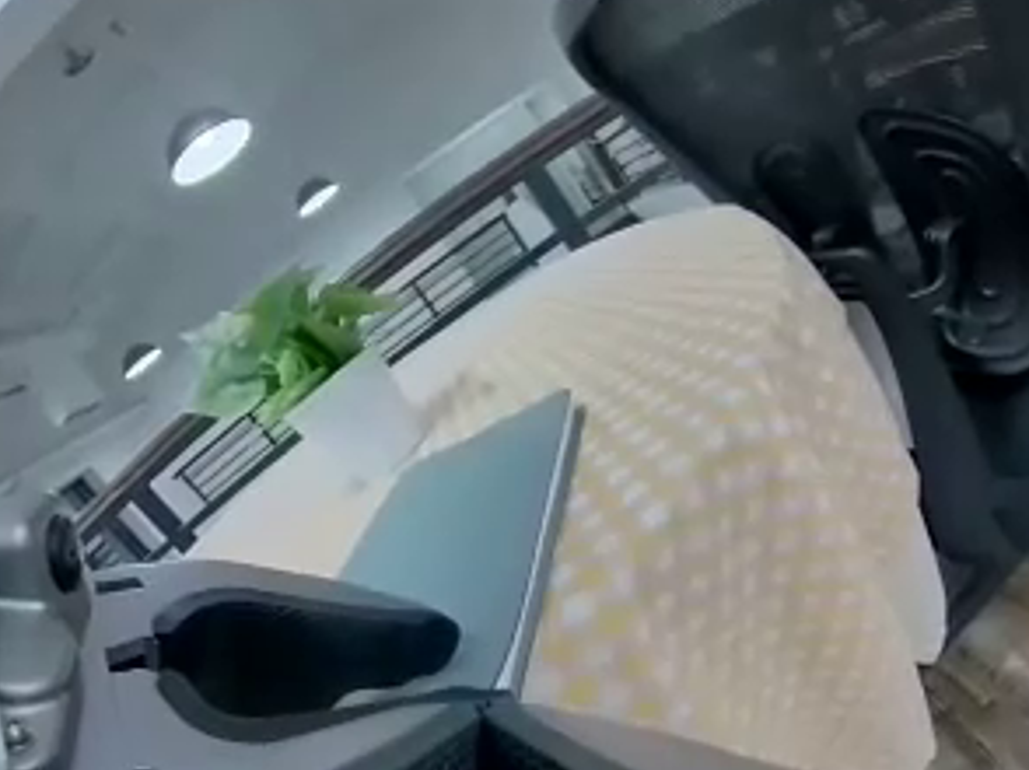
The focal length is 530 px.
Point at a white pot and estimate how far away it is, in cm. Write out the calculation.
Pixel: (358, 418)
Edges: (328, 456), (398, 387)
Size in pixels = √((398 − 328)² + (456 − 387)²) = 98 px
Real size ≈ 8.5 cm
Distance = focal length × real size ÷ size in pixels = 530 × 8.5 ÷ 98 = 46.0 cm
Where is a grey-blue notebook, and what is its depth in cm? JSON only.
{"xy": [460, 540], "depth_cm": 23.9}
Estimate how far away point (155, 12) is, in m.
2.280
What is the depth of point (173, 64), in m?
2.681
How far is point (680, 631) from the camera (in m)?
0.188
